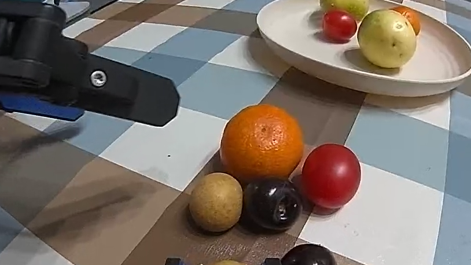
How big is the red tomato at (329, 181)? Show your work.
Physical size ≈ 3.3 cm
Endpoints: (325, 207), (336, 144)
Apparent size = √((336 − 325)² + (207 − 144)²) = 64 px
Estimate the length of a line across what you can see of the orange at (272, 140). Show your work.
Physical size ≈ 4.4 cm
Endpoints: (220, 147), (302, 137)
Apparent size = √((302 − 220)² + (147 − 137)²) = 83 px
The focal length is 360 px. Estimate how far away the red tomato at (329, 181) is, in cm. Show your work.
Distance = focal length × physical size / apparent size = 360 × 3.3 / 64 = 18.6 cm
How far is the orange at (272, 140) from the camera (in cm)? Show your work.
Distance = focal length × physical size / apparent size = 360 × 4.4 / 83 = 19.1 cm
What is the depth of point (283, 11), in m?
0.348
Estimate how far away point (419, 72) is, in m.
0.282
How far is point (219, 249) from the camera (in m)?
0.179
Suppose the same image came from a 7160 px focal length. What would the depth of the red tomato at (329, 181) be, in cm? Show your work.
Distance = focal length × physical size / apparent size = 7160 × 3.3 / 64 = 369.2 cm
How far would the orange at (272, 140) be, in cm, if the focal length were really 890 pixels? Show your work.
Distance = focal length × physical size / apparent size = 890 × 4.4 / 83 = 47.2 cm
